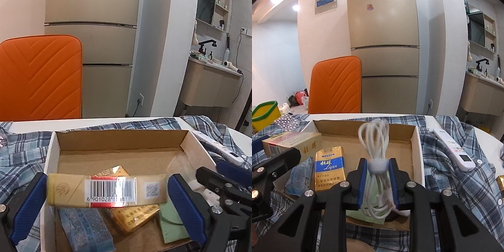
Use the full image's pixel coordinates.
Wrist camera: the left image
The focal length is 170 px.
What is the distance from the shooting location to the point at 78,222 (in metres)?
0.139

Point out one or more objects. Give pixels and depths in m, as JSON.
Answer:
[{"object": "cardboard box", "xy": [118, 138], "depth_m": 0.267}, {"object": "green pouch", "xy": [172, 223], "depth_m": 0.173}, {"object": "cream carton", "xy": [107, 187], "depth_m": 0.102}, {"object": "pale blue soft packet", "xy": [85, 234], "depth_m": 0.130}, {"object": "gold pack", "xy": [131, 217], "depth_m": 0.164}]

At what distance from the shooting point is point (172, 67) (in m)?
1.137

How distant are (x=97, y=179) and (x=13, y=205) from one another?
0.056 m

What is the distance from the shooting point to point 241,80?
1.437m

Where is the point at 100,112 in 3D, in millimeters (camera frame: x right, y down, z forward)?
(-164, -91, 1075)

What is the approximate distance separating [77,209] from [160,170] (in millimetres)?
151

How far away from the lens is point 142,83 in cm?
140.0

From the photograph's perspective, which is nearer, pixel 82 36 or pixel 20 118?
pixel 20 118

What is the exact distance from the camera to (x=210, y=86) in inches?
52.21

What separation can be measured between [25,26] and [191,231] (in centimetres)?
150.5

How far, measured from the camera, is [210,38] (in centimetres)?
153.8

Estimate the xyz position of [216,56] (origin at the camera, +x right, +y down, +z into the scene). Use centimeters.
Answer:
(114.5, -85.3, 168.0)

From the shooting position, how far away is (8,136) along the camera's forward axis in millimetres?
251

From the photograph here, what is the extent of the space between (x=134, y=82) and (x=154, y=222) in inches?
57.93

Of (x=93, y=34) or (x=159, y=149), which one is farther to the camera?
(x=93, y=34)

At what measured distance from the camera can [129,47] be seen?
2.933 ft
